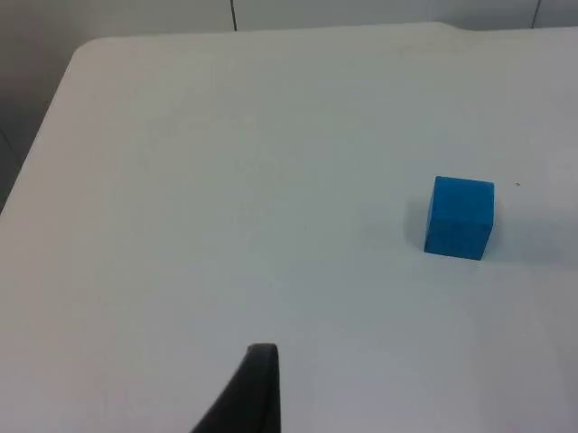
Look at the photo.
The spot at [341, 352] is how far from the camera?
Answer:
17.1 inches
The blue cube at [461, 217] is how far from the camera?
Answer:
17.8 inches
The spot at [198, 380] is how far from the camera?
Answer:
16.7 inches
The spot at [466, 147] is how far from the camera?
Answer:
22.9 inches
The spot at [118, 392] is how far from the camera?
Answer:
16.5 inches
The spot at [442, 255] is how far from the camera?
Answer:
19.3 inches
